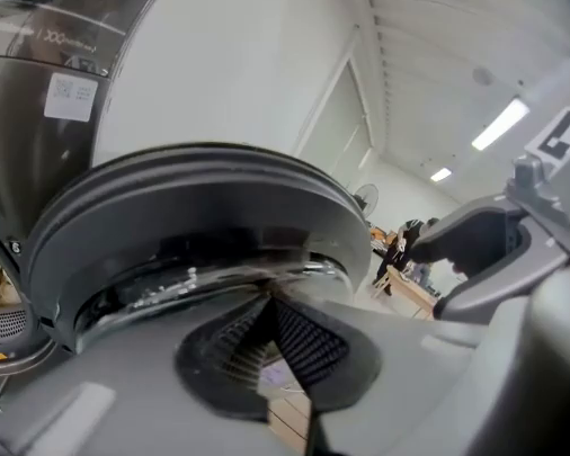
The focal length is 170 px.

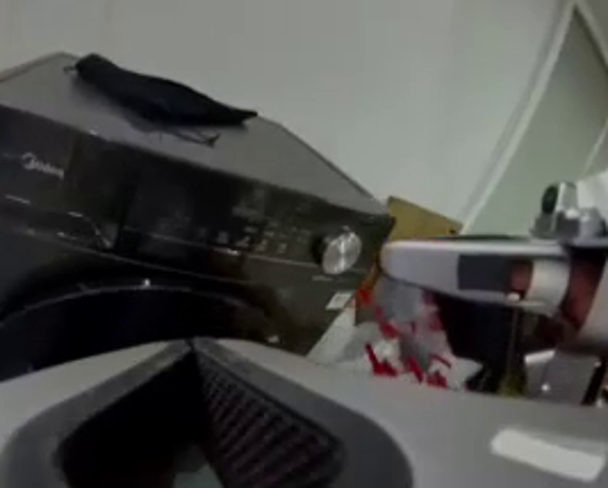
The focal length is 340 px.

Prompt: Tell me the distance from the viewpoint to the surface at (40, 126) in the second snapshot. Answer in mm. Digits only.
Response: 235

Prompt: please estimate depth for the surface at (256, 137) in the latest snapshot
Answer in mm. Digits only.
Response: 572

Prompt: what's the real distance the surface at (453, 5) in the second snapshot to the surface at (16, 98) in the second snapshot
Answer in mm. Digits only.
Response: 1513

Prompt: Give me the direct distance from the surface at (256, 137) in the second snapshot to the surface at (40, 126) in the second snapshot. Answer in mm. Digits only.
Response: 380

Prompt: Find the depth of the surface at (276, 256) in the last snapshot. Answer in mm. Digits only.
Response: 438

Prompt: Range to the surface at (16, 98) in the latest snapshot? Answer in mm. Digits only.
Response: 231

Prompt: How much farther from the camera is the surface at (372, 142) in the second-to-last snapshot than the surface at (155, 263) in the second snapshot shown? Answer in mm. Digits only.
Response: 3091

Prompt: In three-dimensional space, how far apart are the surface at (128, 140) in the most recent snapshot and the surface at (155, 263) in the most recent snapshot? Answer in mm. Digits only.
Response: 149

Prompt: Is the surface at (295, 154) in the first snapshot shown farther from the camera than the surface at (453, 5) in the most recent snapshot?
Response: Yes.

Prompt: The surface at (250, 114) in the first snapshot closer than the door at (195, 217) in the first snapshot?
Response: No.

